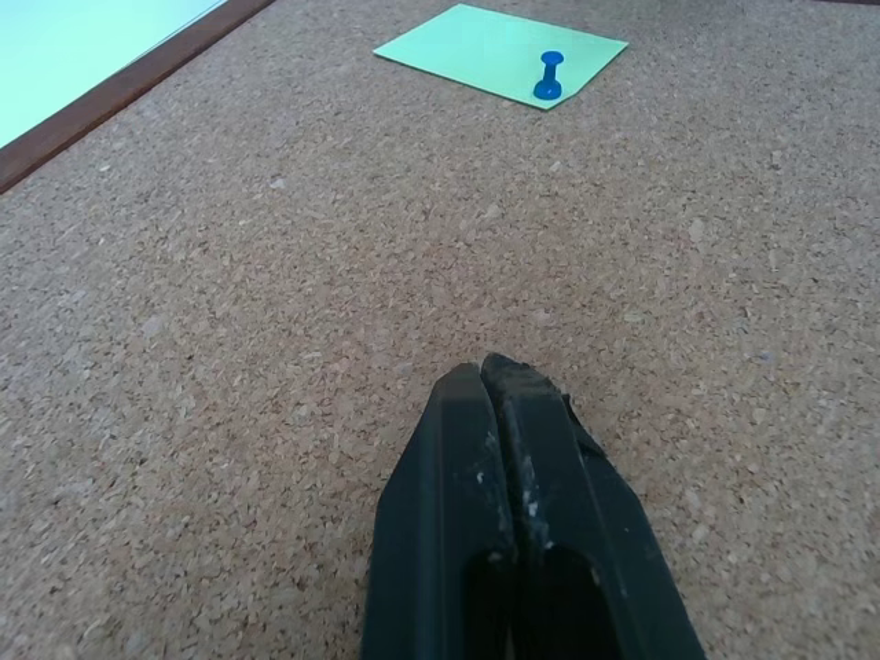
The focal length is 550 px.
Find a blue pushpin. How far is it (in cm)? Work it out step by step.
Pixel: (547, 76)
Endpoints: (546, 99), (549, 51)
Apparent size = sqrt((549 - 546)^2 + (99 - 51)^2) = 48 px
True size: about 1.4 cm
Distance = focal length * true size / apparent size = 550 * 1.4 / 48 = 16.0 cm
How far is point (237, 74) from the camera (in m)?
0.193
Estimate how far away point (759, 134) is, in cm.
15.3
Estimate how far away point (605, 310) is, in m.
0.118
